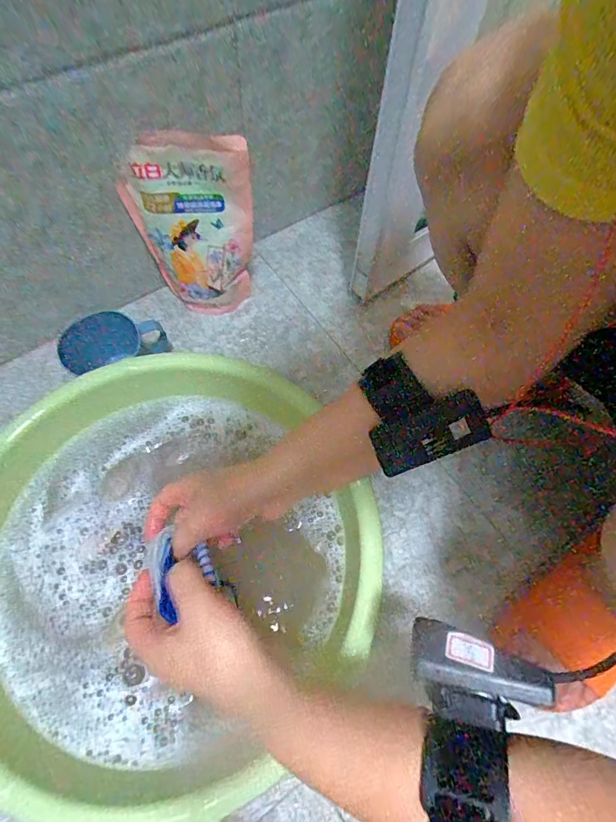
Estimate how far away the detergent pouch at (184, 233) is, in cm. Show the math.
Opposite edges: (187, 132), (187, 307)
Physical size ≈ 20.7 cm
Size in the image = 307 − 132 = 175 px
Focal length ≈ 420 px
Depth = focal length × physical size / size in the image = 420 × 20.7 / 175 = 49.7 cm
